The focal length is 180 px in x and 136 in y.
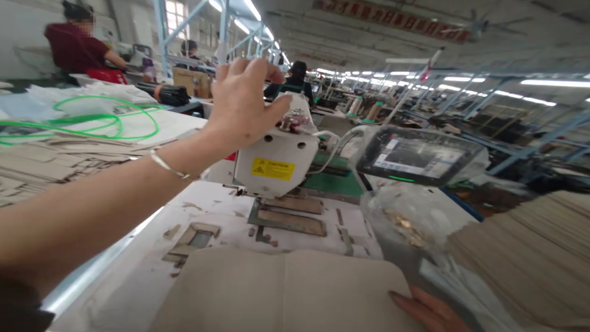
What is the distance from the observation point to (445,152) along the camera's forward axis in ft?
1.37

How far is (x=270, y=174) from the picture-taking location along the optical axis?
288mm

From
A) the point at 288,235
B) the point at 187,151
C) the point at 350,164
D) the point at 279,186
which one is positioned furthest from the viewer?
the point at 350,164

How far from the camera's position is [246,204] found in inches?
16.56

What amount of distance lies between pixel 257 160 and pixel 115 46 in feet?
11.00

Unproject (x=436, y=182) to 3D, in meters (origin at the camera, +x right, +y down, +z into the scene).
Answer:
(0.317, 0.051, 0.454)

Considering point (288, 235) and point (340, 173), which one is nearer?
point (288, 235)

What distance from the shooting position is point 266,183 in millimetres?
302

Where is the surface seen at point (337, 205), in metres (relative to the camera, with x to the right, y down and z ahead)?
(0.114, 0.145, 0.512)

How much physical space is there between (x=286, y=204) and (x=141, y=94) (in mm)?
1217

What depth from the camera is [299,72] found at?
2.00m

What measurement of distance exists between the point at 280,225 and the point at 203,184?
237 mm

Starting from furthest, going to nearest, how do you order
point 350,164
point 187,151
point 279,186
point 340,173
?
point 340,173 > point 350,164 > point 279,186 > point 187,151

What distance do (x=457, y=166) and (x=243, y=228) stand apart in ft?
1.60

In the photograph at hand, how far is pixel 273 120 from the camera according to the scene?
20.2 centimetres

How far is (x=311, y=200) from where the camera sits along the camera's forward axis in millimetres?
466

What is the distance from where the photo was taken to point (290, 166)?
277 mm

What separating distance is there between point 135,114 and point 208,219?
0.76 metres

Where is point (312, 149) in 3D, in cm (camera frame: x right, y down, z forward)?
(2.3, -3.1, 26.8)

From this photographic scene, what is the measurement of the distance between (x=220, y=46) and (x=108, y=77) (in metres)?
1.20

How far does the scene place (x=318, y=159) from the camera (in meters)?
0.82

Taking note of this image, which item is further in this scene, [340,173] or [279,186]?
[340,173]

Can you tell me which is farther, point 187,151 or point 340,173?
point 340,173
